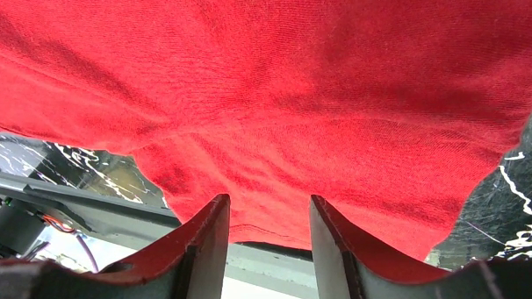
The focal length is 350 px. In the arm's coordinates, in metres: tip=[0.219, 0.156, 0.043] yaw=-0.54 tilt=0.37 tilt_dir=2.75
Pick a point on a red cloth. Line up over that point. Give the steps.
Red cloth: pixel (367, 75)
Where the gripper would land: (293, 143)
Offset right in the picture ~ 0.027 m
Offset up in the picture ~ 0.051 m
Picture right, in the arm's axes = (cos(yaw), sin(yaw)) = (cos(-0.54), sin(-0.54)) = (0.858, -0.514)
Picture up, in the arm's axes = (-sin(yaw), cos(yaw)) = (0.514, 0.858)
Move = offset right * picture right + offset up * picture up = 0.027 * (0.858, -0.514) + 0.051 * (0.514, 0.858) = (0.049, 0.030) m
Target = tip + move = (0.219, 0.156) + (0.049, 0.030) = (0.268, 0.186) m
Length of the move = sqrt(0.049**2 + 0.030**2) = 0.057 m
Lined up to begin with (within 0.02 m)? 0.057 >= 0.02, so no
